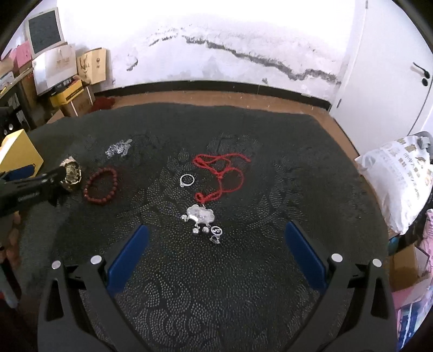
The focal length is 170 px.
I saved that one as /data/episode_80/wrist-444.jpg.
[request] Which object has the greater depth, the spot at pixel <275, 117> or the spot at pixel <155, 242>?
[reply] spot at pixel <275, 117>
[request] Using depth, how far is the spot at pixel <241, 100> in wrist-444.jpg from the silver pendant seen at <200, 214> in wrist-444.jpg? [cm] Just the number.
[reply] 128.6
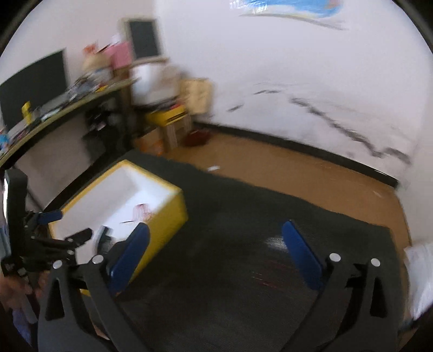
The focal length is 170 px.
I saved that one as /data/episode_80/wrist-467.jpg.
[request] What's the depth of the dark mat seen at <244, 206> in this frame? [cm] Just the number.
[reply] 44.1
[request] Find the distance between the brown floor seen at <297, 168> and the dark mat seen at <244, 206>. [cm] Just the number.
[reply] 104.5
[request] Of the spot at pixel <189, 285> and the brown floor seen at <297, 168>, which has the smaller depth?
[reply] spot at pixel <189, 285>
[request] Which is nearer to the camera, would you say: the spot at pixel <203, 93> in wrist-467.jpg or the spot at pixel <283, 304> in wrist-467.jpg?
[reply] spot at pixel <283, 304> in wrist-467.jpg
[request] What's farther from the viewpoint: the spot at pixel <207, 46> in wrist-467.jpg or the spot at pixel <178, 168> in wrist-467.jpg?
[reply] spot at pixel <207, 46> in wrist-467.jpg
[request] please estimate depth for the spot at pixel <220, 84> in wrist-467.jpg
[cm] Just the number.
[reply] 140.5
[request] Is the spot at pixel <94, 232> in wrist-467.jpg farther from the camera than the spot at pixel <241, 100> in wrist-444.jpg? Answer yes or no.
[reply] No.
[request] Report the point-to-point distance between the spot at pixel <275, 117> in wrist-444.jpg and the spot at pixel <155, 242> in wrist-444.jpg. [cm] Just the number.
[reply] 33.2
